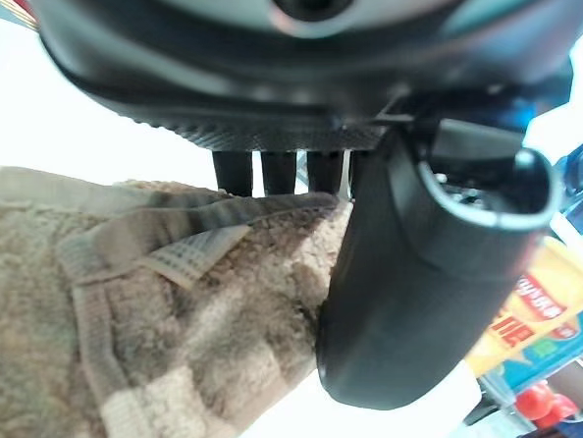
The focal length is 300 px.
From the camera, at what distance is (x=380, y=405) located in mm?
77

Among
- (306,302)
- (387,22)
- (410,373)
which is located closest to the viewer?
(387,22)

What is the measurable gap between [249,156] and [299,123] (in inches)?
2.49

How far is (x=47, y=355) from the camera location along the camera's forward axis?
0.074m

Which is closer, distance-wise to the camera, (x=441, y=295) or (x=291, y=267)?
(x=441, y=295)

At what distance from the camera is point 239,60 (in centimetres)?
5.0

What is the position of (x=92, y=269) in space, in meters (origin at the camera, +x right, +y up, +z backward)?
(-0.056, -0.014, -0.086)

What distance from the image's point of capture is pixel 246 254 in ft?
0.305

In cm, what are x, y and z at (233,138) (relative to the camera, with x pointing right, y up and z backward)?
(-1.5, 2.0, -7.6)

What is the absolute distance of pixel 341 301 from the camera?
0.227ft

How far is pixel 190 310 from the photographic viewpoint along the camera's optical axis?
0.284ft

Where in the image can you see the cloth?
[155,301]

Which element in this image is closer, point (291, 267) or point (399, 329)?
point (399, 329)

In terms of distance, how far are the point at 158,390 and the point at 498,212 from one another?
8.6 centimetres

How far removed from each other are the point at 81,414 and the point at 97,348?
0.58 inches

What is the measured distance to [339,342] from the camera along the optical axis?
0.072 meters

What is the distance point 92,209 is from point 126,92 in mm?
56

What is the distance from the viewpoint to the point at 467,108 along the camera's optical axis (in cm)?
5.1
